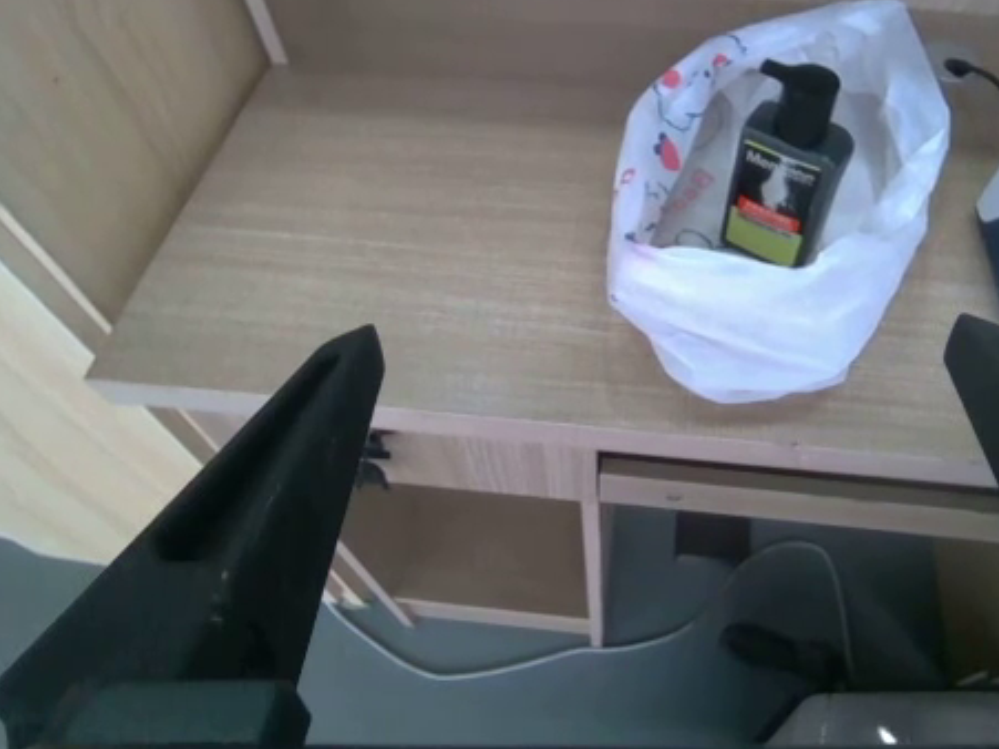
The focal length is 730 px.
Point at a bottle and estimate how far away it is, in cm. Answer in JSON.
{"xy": [798, 149], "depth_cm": 42.8}
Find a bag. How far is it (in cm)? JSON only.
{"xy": [758, 329], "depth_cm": 40.1}
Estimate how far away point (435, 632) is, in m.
1.064
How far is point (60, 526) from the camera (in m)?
0.899
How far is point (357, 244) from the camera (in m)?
0.514
